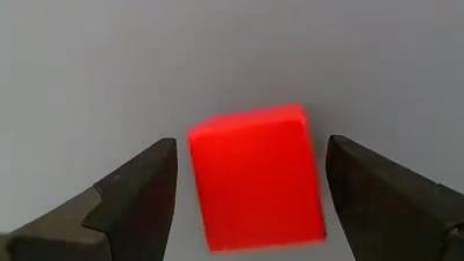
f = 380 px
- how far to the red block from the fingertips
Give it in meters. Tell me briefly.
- About 0.021m.
